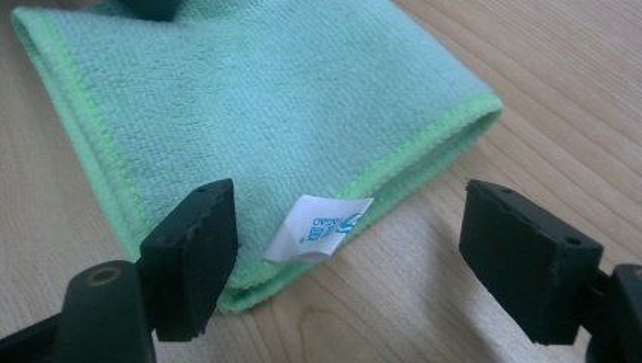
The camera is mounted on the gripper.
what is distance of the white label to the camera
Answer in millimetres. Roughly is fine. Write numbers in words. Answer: ninety-two millimetres
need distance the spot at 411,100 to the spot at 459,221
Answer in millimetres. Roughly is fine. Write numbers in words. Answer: forty-nine millimetres
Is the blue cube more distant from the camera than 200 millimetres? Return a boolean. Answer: not visible
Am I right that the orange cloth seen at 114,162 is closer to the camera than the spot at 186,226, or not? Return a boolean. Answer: no orange cloth in this image
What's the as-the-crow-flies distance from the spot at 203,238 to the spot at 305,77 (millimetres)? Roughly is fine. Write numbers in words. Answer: sixty-one millimetres
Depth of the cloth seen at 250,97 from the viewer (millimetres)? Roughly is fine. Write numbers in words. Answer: one hundred seven millimetres
